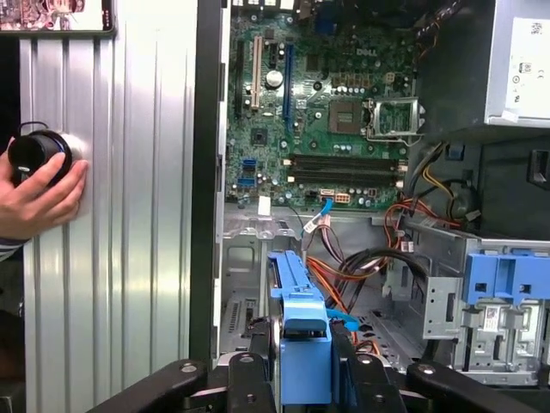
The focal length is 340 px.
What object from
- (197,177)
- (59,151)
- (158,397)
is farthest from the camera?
(59,151)

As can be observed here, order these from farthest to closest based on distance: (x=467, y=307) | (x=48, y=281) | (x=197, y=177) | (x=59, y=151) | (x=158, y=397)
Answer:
(x=48, y=281)
(x=59, y=151)
(x=467, y=307)
(x=197, y=177)
(x=158, y=397)

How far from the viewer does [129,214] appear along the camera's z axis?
45.5cm

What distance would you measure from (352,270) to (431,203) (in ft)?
0.502

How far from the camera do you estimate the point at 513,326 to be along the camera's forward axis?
1.039 ft

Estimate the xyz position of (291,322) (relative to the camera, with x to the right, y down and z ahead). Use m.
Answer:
(0.007, 0.044, 0.133)

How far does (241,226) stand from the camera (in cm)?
35.6

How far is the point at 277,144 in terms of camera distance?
17.21 inches

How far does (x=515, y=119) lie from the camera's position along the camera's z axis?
0.305m

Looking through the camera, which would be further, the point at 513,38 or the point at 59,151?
the point at 59,151

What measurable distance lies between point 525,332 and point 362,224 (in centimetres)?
21.1

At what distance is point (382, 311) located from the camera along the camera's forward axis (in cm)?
47.8

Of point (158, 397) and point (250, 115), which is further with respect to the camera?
point (250, 115)

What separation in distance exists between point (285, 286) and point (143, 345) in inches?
15.22

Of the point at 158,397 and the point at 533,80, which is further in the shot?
the point at 533,80

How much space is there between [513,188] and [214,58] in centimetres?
36.0

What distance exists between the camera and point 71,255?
1.485 feet

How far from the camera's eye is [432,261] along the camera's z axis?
0.372 metres

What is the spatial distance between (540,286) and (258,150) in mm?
330

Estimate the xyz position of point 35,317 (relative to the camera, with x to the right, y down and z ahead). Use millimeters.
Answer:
(-325, 145, 456)

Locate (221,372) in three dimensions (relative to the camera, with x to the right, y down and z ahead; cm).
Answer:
(-1.7, 5.2, 10.8)

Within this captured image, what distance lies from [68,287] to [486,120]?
0.534 metres

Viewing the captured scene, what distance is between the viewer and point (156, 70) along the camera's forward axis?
1.439 feet
